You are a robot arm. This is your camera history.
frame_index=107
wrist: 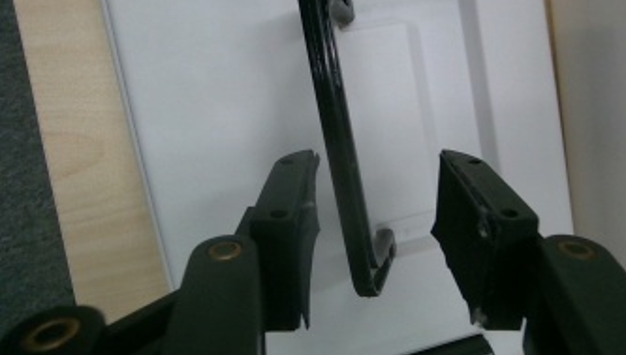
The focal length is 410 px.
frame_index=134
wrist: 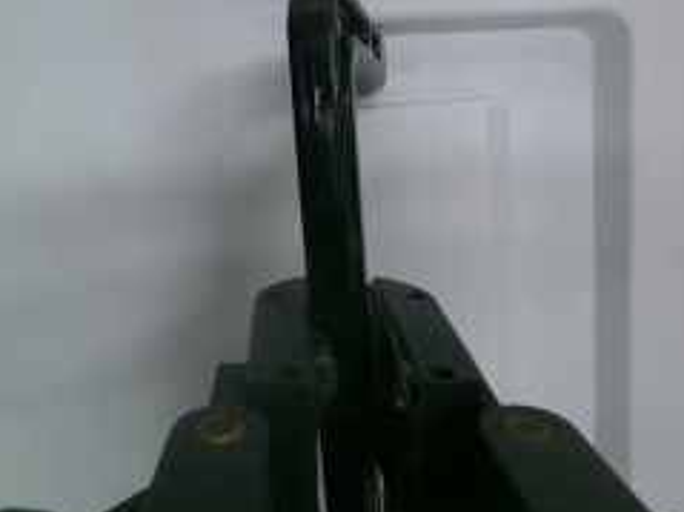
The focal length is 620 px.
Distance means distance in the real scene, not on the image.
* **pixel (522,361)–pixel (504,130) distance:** 0.06 meters
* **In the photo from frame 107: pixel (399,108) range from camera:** 0.17 meters
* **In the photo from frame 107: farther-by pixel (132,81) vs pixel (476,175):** 0.07 meters
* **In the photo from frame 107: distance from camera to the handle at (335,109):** 0.12 meters
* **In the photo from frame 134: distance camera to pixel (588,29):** 0.16 meters
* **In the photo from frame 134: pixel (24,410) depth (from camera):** 0.14 meters
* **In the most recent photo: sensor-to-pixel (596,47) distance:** 0.16 meters
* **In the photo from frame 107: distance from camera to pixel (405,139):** 0.17 meters
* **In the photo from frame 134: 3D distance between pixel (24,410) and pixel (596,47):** 0.16 meters
